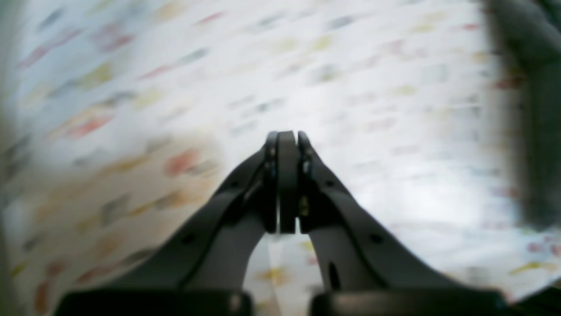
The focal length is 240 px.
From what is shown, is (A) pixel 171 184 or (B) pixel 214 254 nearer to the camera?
(B) pixel 214 254

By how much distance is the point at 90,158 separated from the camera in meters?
0.15

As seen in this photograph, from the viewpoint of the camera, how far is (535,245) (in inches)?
6.56

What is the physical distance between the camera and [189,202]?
15.9cm

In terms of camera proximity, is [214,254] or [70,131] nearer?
[214,254]

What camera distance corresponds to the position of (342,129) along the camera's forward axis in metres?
0.17

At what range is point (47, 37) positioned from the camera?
0.526ft

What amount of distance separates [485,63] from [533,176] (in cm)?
9.1

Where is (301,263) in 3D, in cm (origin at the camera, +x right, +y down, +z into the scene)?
(1.1, 7.0, 16.1)

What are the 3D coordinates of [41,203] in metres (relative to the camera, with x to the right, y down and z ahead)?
(-0.152, 0.027, 0.146)

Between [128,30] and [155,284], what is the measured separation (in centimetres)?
18.4

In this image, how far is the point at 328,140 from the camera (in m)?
0.17

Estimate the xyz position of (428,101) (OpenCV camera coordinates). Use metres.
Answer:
(0.107, -0.044, 0.177)

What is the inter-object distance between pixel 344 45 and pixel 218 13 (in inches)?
3.74

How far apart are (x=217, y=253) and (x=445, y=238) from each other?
170 mm

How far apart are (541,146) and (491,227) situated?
70 millimetres

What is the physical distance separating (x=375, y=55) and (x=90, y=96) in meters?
0.20

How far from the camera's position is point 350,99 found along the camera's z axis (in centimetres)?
17.5

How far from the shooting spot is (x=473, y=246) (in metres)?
0.17

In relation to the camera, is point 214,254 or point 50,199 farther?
point 50,199

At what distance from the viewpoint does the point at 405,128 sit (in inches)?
6.89
